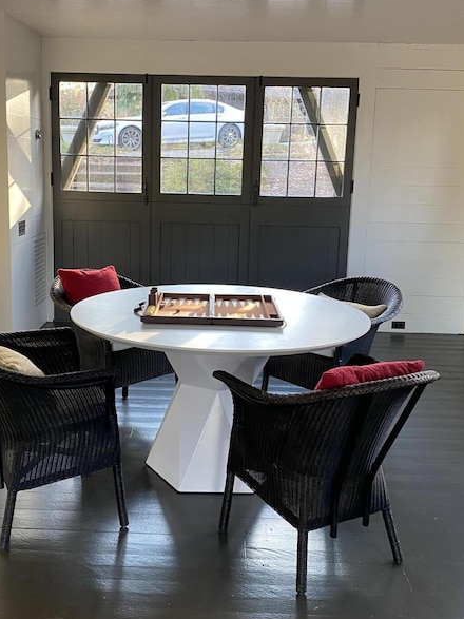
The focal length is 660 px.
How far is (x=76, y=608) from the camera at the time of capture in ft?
7.24

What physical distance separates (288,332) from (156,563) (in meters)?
1.05

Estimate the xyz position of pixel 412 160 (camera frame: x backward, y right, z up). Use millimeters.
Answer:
(-5836, 1581, 1305)

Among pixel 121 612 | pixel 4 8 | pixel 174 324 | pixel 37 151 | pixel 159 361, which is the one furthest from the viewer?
pixel 37 151

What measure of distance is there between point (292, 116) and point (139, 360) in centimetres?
309

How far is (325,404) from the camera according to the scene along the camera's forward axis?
85.7 inches

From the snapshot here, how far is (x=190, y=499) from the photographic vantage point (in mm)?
2952

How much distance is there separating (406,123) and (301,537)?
14.3 ft

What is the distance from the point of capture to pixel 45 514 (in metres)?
2.77

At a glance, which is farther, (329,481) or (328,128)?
(328,128)

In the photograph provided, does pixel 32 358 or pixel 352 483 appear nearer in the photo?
pixel 352 483

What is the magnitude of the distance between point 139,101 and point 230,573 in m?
4.32

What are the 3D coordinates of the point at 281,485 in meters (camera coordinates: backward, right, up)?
(-2.36, 0.17, -0.62)

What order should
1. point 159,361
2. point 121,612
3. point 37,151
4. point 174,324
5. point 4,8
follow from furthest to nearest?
point 37,151
point 4,8
point 159,361
point 174,324
point 121,612

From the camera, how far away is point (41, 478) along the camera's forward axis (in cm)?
250

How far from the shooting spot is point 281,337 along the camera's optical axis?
2742 millimetres

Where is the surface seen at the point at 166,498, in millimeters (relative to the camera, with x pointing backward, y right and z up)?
(-2946, -293, -831)

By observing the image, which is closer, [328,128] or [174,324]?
[174,324]

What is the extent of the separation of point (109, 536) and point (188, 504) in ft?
1.33

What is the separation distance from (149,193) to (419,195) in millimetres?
2387

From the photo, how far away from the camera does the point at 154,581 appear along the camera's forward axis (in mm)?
2373

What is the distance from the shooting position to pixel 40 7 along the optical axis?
4372 mm

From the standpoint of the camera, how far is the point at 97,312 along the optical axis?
309 cm
